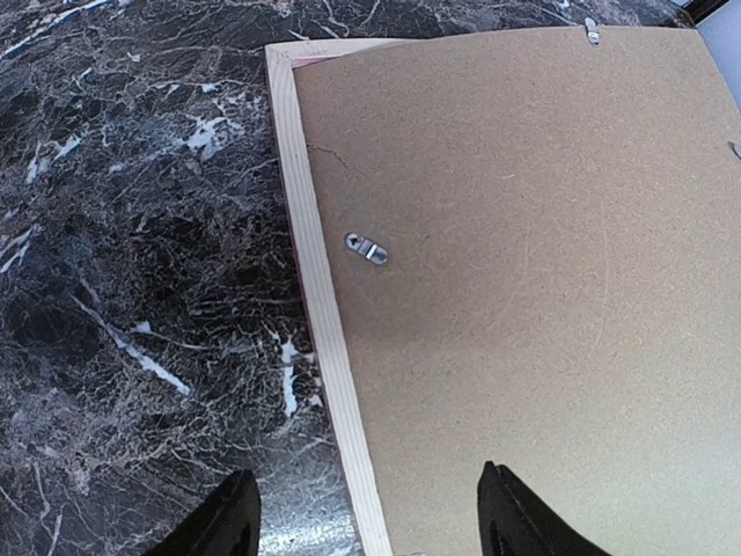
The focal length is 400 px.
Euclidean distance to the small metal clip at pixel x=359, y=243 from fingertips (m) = 0.137
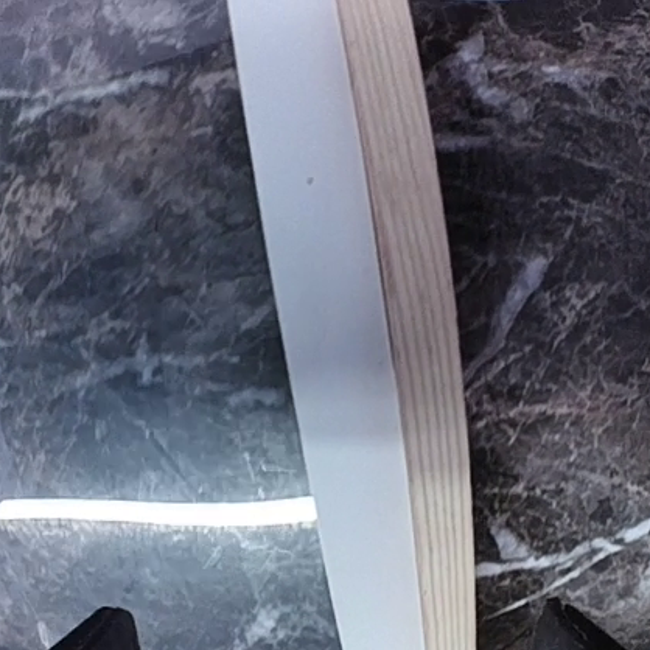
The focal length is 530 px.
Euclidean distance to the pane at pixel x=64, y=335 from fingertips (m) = 0.107
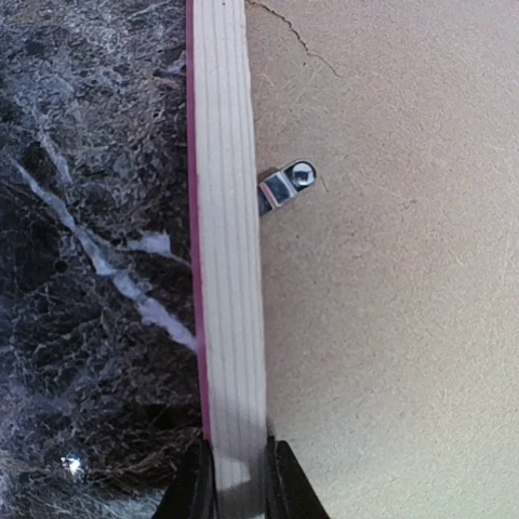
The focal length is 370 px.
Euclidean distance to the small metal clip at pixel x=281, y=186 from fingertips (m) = 0.074
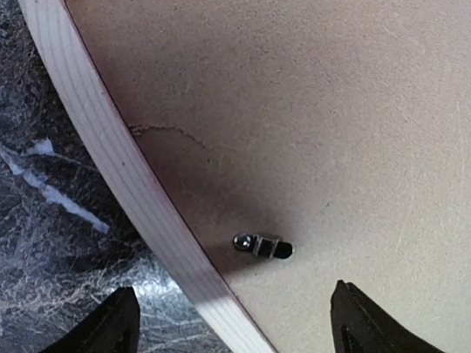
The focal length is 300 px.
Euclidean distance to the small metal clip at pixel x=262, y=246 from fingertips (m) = 0.036
